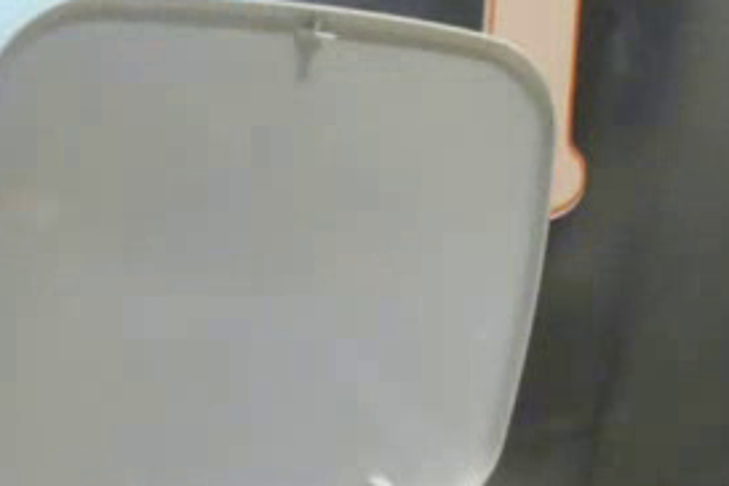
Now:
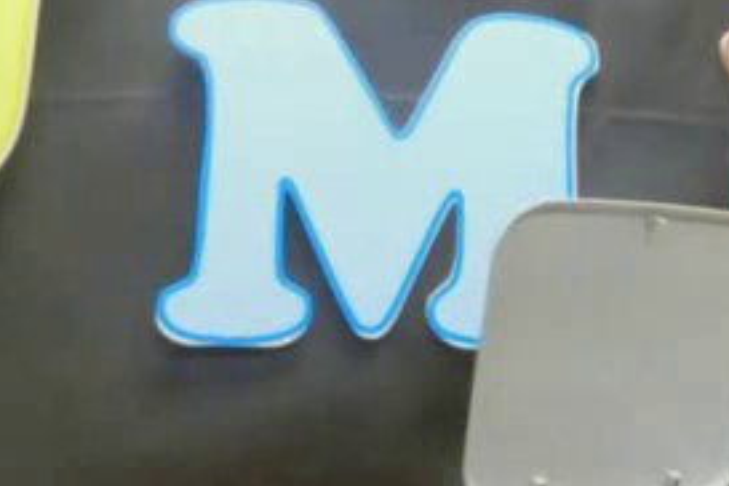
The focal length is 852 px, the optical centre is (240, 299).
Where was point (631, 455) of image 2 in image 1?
[301, 446]
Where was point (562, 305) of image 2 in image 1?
[141, 175]
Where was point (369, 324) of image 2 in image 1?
out of view
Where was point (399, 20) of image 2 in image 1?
out of view
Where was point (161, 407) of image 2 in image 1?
out of view
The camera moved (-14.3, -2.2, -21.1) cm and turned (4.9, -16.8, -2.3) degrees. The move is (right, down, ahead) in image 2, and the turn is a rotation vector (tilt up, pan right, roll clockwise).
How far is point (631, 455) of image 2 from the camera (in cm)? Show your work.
In image 1: (301, 446)
Lens distortion: too large to triangulate
Estimated depth ≈ 50.0 cm
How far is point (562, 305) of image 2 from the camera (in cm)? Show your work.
In image 1: (141, 175)
Lens distortion: too large to triangulate
Estimated depth ≈ 48.7 cm
